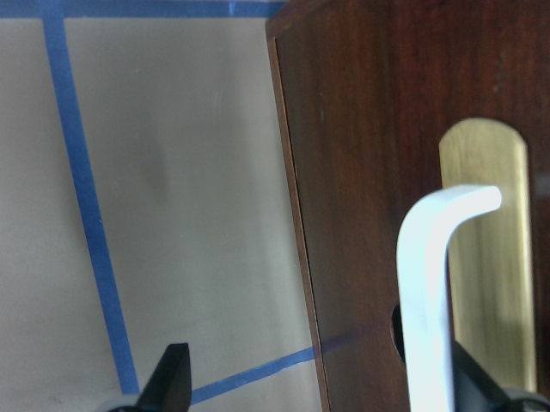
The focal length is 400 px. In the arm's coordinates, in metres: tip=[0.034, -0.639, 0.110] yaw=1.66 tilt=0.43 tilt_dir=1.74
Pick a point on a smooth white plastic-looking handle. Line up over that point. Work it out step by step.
Smooth white plastic-looking handle: at (428, 225)
Spot straight below the gripper: (227, 283)
Error right in the image ≈ 0.014 m
Error up in the image ≈ 0.055 m
Image right, in the arm's axes = (cos(yaw), sin(yaw)) = (cos(1.66), sin(1.66)) = (-0.089, 0.996)
Image up, in the arm's axes = (-sin(yaw), cos(yaw)) = (-0.996, -0.089)
Move = error right * image right + error up * image up = 0.014 * (-0.089, 0.996) + 0.055 * (-0.996, -0.089) = (-0.056, 0.009) m
Goal = tip + move = (0.034, -0.639) + (-0.056, 0.009) = (-0.022, -0.630) m
Length of the move = sqrt((-0.056)^2 + 0.009^2) = 0.057 m
Lined up already (within 0.02 m)? 0.057 >= 0.02, so no
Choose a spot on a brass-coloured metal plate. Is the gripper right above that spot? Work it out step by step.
Brass-coloured metal plate: at (482, 150)
Spot straight below the gripper: (227, 283)
Error right in the image ≈ 0.039 m
Error up in the image ≈ 0.077 m
Image right, in the arm's axes = (cos(yaw), sin(yaw)) = (cos(1.66), sin(1.66)) = (-0.089, 0.996)
Image up, in the arm's axes = (-sin(yaw), cos(yaw)) = (-0.996, -0.089)
Move = error right * image right + error up * image up = 0.039 * (-0.089, 0.996) + 0.077 * (-0.996, -0.089) = (-0.080, 0.032) m
Goal = tip + move = (0.034, -0.639) + (-0.080, 0.032) = (-0.046, -0.607) m
Length of the move = sqrt((-0.080)^2 + 0.032^2) = 0.086 m
Lined up (within 0.02 m)? 0.086 >= 0.02, so no
